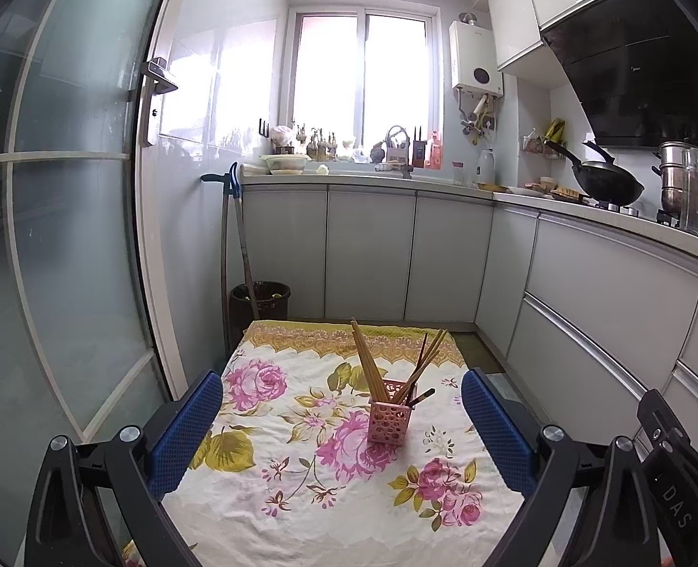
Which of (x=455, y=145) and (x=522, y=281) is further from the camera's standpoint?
(x=455, y=145)

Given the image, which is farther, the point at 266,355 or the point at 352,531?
the point at 266,355

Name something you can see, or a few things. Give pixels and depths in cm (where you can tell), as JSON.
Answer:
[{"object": "cloth run smooth grey cabinets", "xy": [368, 256], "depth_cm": 137.3}, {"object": "round black bin", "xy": [260, 301]}, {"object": "square pink holder", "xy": [388, 411], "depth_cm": 45.3}, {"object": "soft floral cloth", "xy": [296, 504], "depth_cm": 34.1}, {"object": "dark wok", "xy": [609, 182]}]

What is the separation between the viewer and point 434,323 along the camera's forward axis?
150.5cm

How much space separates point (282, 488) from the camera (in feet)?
1.197

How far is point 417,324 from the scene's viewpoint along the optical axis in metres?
1.502

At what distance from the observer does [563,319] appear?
30.73 inches

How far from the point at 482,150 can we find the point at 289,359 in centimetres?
176.5

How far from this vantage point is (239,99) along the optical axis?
41.70 inches

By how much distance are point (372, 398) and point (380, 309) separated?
40.11 inches

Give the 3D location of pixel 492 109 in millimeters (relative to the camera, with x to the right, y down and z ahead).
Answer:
(963, -1169, 1550)

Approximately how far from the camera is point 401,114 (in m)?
1.763

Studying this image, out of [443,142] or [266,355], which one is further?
[443,142]

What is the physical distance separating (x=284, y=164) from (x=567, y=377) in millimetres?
1550

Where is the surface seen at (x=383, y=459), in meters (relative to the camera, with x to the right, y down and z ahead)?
(0.061, 0.302, 0.439)

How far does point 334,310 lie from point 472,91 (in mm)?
1648

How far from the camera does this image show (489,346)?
1.360 meters

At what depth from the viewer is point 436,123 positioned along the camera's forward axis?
172.0cm
